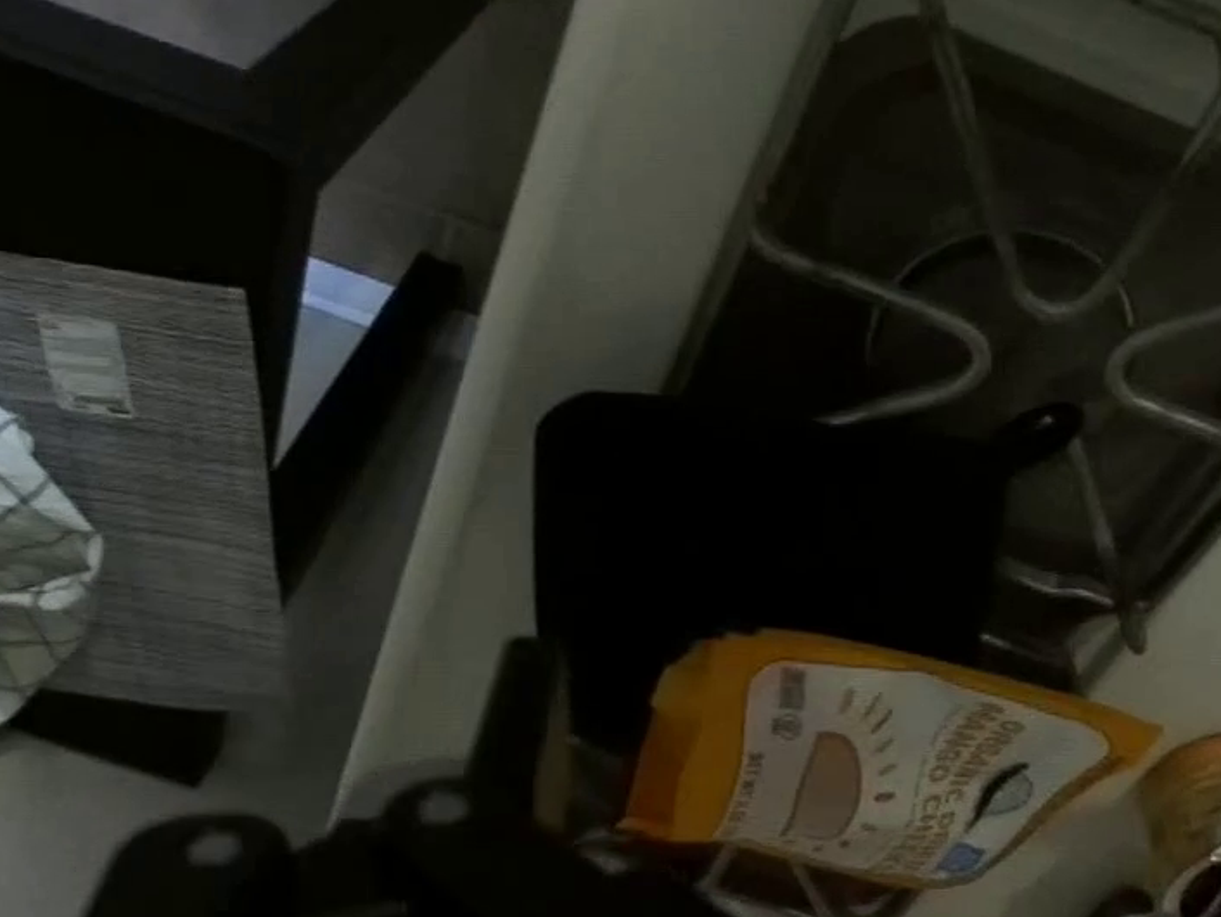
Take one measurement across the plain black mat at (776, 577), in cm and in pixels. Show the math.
Physical span ≈ 16.9 cm
Edge pixels: (535, 573), (997, 582)
Span in the image = √((997 - 535)² + (582 - 573)²) = 462 px
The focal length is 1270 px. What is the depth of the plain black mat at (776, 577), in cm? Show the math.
Distance from the camera = focal length · physical span / span in the image = 1270 · 16.9 / 462 = 46.5 cm
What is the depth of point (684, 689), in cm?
48.3
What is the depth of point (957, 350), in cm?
42.4
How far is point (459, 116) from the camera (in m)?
1.300
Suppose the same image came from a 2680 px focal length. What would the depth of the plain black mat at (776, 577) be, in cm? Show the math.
Distance from the camera = focal length · physical span / span in the image = 2680 · 16.9 / 462 = 98.0 cm
